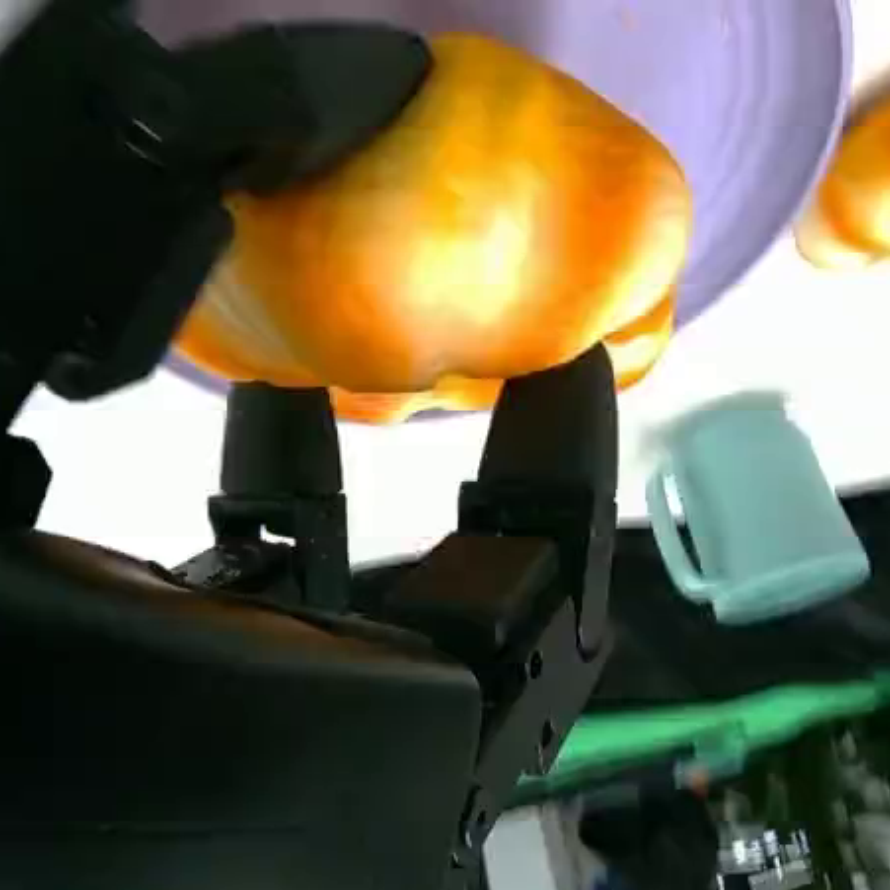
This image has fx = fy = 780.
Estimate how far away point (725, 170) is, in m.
0.22
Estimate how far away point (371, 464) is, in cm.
37.5
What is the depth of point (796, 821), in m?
3.42
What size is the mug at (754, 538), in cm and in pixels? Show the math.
Real span ≈ 12.0 cm
Edges: (692, 414), (791, 612)
Apparent span = √((791 − 692)² + (612 − 414)²) = 221 px
